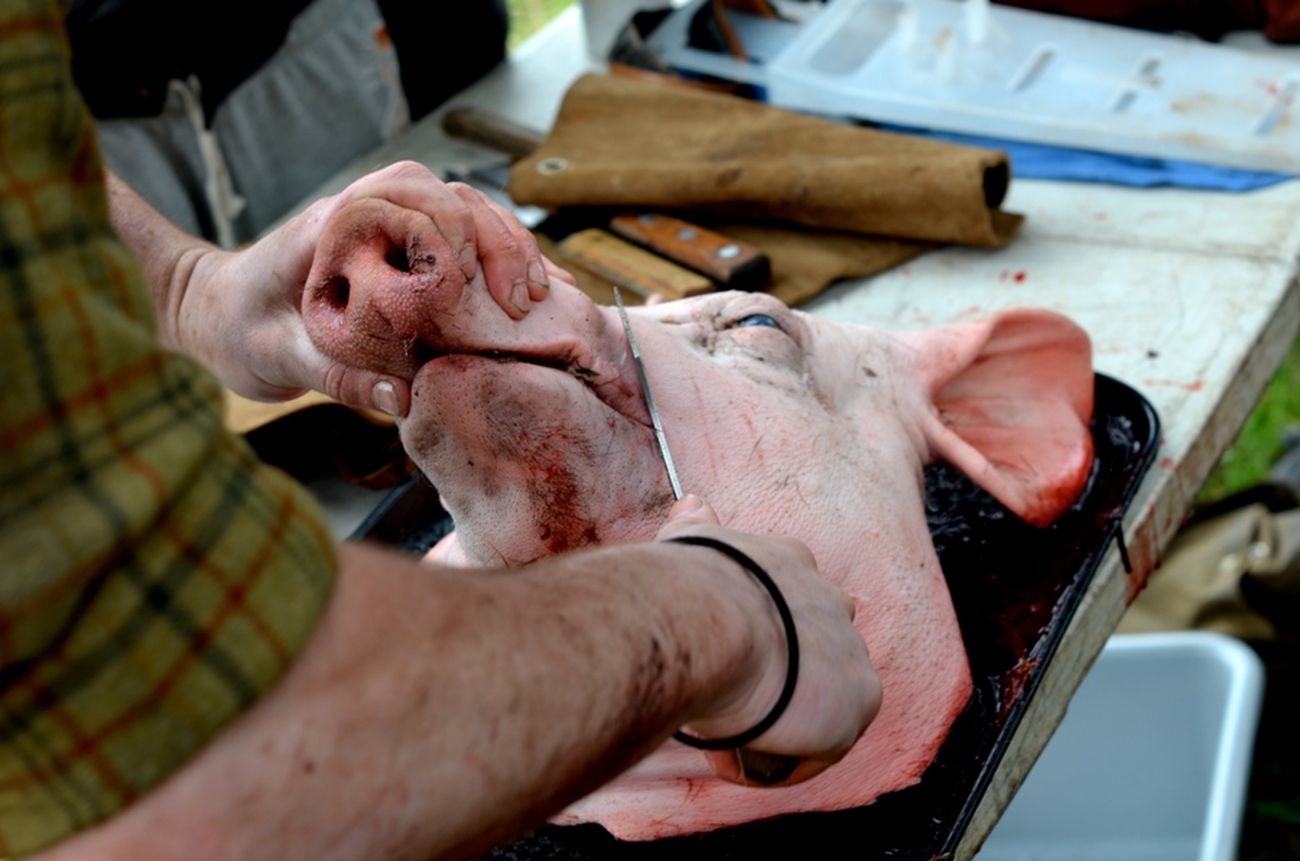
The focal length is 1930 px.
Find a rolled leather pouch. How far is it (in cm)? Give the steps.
Location: (761, 166)
Edge pixels: (545, 140), (1017, 218)
Apparent size = sqrt((1017 - 545)^2 + (218 - 140)^2) = 478 px
Real size: about 36.6 cm
Depth = focal length * real size / apparent size = 1930 * 36.6 / 478 = 147.8 cm
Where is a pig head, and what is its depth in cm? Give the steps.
Location: (731, 447)
Edge pixels: (309, 325), (1049, 522)
Apparent size = sqrt((1049 - 309)^2 + (522 - 325)^2) = 766 px
Real size: about 37.0 cm
Depth = focal length * real size / apparent size = 1930 * 37.0 / 766 = 93.2 cm
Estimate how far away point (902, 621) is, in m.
0.945
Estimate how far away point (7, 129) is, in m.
0.607
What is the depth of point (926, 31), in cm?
172.1
